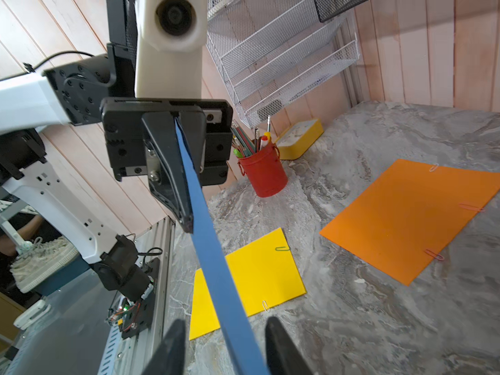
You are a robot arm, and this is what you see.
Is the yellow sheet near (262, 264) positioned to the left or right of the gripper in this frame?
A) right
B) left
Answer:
A)
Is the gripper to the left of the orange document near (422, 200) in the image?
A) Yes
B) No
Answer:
A)
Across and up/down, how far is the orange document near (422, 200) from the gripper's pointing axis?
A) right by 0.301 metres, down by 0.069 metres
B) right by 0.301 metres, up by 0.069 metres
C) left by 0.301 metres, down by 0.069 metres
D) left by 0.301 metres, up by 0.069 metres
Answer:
A)
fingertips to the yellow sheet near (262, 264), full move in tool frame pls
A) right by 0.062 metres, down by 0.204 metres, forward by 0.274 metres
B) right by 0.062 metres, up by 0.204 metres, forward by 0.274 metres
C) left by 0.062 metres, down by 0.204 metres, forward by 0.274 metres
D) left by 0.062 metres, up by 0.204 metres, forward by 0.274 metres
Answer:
A)
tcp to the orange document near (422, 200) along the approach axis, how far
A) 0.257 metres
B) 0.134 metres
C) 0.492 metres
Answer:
A)
